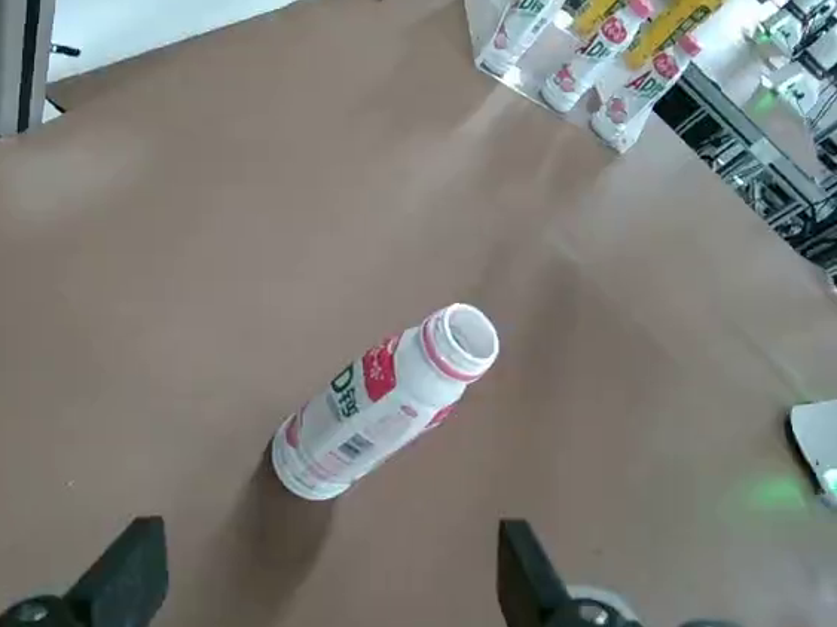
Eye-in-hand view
Would the pink cap at pixel column 640, row 5 have to move leftward in the image to sit directly above or below the bottle at pixel column 399, row 391?
Answer: yes
Swinging the camera left or right: which one points it more away from the pink cap at pixel column 640, row 5?
Answer: left
If a torch held at the camera lights two identical objects, which ends up lit more strongly, the bottle at pixel column 399, row 391 or the pink cap at pixel column 640, row 5?
Answer: the bottle
